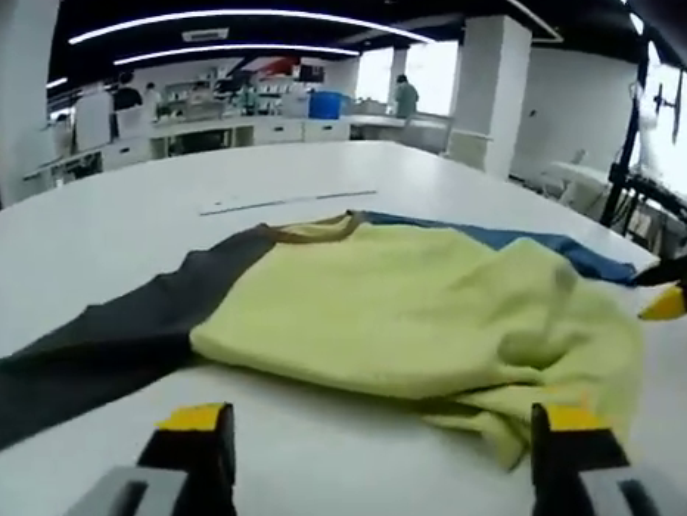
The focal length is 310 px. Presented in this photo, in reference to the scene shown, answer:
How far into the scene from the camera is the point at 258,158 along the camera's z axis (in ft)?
2.590

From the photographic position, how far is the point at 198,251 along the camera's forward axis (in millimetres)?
300

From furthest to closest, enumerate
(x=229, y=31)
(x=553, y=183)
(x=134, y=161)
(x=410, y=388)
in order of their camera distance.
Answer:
(x=229, y=31) → (x=553, y=183) → (x=134, y=161) → (x=410, y=388)

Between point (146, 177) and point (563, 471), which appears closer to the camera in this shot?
point (563, 471)

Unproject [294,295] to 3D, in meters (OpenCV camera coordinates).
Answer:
(-0.039, 0.029, 0.245)

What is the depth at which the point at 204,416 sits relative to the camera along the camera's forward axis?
0.297ft

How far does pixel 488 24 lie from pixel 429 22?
1241mm

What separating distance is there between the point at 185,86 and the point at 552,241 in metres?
5.920

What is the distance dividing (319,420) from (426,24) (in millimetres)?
5625

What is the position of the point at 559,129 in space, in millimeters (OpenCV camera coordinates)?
(3076, -1984, 3486)

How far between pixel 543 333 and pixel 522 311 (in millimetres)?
24

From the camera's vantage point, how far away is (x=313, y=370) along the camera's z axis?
0.557ft

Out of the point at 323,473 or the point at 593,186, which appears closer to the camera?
the point at 323,473

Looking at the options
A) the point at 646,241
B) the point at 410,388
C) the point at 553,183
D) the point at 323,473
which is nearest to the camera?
the point at 323,473

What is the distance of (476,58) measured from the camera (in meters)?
3.317

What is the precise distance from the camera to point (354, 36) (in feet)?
17.311

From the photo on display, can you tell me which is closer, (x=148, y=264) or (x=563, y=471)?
(x=563, y=471)

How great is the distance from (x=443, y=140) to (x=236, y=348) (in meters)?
2.767

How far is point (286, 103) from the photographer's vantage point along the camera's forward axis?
106.05 inches

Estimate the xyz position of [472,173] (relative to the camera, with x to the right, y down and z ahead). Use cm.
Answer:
(34.5, -23.7, 77.8)

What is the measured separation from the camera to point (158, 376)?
0.164 m

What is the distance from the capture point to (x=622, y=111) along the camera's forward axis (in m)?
2.555

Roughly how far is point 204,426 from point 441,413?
0.125 m
